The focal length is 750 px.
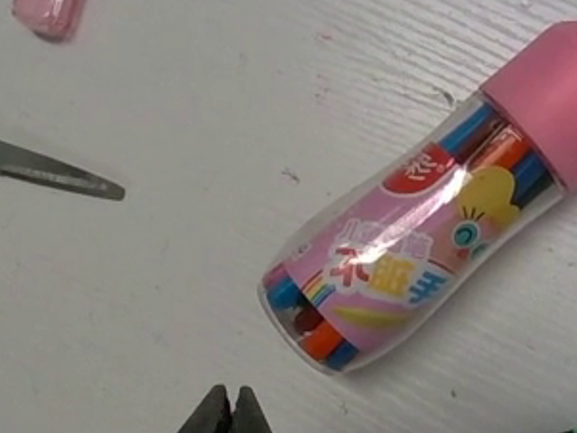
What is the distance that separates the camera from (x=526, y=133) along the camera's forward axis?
220 mm

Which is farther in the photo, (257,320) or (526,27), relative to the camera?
(257,320)

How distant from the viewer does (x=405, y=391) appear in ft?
0.867

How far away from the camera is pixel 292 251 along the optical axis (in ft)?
0.801

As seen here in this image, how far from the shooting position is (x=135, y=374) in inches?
11.96

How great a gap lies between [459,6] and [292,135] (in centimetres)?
7.3

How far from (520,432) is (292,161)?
127 mm

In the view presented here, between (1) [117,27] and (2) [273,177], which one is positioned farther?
(1) [117,27]

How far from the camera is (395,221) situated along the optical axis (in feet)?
0.751

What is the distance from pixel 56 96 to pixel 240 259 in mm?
112

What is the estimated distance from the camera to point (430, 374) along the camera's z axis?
262 mm

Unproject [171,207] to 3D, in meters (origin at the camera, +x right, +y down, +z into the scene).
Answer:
(-0.047, -0.003, 0.304)

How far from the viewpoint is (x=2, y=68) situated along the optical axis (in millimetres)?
340

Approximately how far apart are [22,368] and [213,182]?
0.123 meters

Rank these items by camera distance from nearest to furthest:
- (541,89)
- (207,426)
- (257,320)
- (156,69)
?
(207,426), (541,89), (257,320), (156,69)

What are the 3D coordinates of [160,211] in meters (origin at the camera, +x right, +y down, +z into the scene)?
(-0.052, -0.001, 0.306)

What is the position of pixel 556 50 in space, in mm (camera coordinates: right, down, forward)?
(76, -46, 222)

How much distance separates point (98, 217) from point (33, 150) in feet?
0.148

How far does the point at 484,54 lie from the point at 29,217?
0.198 meters

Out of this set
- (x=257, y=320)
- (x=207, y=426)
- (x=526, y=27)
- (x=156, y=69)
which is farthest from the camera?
(x=156, y=69)

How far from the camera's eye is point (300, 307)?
0.235 meters

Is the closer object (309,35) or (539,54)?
(539,54)

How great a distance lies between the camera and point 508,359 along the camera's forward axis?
0.253 m
